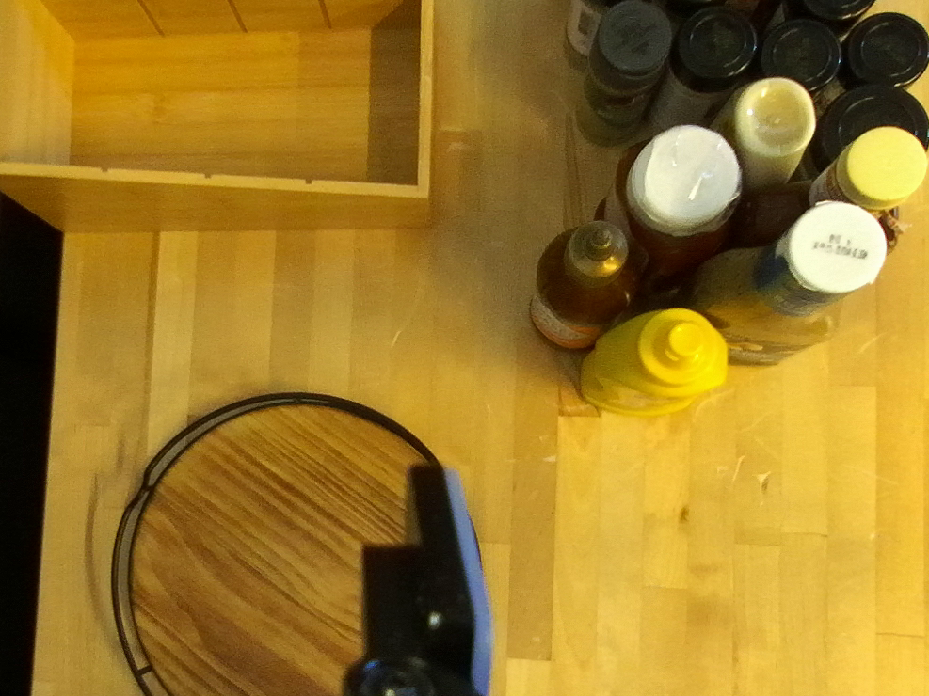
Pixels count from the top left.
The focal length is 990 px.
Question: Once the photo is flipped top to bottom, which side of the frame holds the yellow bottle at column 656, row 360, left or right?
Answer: Right

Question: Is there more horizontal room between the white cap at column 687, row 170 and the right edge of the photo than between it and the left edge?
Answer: No

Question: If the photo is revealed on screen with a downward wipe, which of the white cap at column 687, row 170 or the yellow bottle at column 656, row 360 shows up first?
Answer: The white cap

